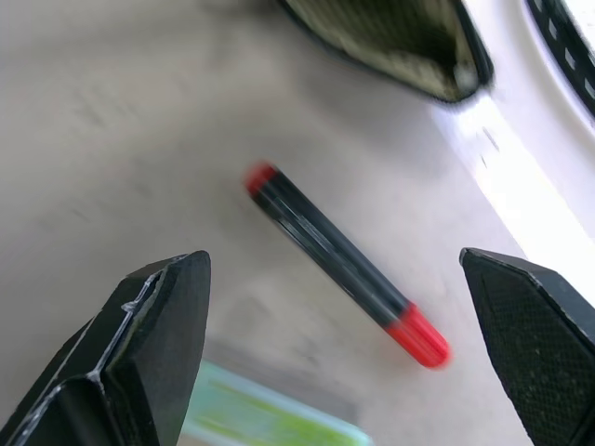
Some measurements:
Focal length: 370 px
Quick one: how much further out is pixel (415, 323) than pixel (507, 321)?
8.0 cm farther.
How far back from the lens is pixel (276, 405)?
It's 13.7 cm away.
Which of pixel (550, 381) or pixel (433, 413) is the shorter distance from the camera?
It's pixel (550, 381).
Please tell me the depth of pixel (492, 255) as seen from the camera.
The camera is 8.8 cm from pixel (492, 255).
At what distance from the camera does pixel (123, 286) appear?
7.0 cm or so.
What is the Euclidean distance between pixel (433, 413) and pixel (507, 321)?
Approximately 9.9 cm.
